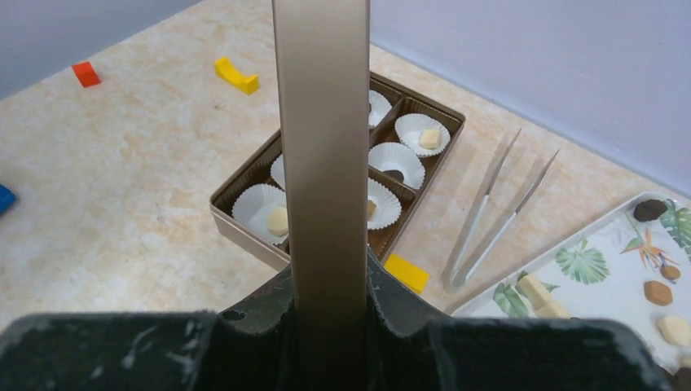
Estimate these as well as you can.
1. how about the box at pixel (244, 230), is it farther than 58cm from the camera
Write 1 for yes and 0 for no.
0
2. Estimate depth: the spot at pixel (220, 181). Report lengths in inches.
From the lens, the spot at pixel (220, 181) is about 18.5in away.
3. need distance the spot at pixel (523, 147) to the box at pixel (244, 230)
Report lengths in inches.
The vector from the spot at pixel (523, 147) to the box at pixel (244, 230) has a length of 17.9in.
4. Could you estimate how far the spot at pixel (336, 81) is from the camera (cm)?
The estimated depth of the spot at pixel (336, 81) from the camera is 6.4cm.
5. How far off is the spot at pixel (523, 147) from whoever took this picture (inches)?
The spot at pixel (523, 147) sits 22.4in from the camera.
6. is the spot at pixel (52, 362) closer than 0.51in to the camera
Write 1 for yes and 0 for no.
0
